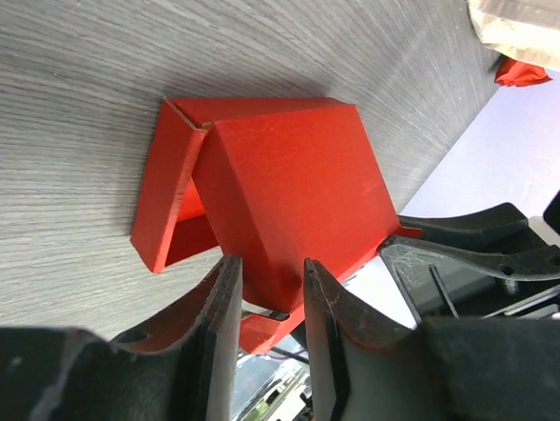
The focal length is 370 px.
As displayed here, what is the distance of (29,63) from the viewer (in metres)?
0.107

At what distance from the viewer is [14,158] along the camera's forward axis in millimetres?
122

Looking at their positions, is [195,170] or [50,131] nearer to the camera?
[50,131]

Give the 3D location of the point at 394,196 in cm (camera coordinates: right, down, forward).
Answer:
(18.9, -2.3, 62.0)

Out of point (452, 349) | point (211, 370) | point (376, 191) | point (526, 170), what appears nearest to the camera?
point (452, 349)

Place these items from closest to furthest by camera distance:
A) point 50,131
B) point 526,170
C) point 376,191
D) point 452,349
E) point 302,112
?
point 452,349, point 50,131, point 302,112, point 376,191, point 526,170

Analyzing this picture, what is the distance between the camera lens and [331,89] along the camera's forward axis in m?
0.243

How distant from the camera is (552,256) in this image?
0.227 metres

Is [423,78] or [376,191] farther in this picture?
[423,78]

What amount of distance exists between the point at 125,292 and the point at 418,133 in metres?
0.395

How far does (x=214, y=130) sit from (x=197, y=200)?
0.230 ft

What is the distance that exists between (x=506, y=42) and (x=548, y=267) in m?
0.260

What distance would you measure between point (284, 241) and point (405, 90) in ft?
0.826

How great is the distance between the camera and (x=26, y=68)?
0.107 meters

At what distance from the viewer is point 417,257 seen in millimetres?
218

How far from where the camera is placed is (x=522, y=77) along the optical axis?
57.6 cm

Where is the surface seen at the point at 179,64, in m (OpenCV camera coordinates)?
(-0.039, -0.057, 0.145)

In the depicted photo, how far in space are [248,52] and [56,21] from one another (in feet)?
0.269

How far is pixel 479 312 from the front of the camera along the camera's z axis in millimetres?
234

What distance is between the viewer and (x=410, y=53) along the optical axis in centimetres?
29.6

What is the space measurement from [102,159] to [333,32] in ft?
0.454

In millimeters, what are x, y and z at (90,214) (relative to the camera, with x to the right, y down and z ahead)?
(-82, 2, 162)

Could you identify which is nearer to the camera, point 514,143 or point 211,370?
point 211,370
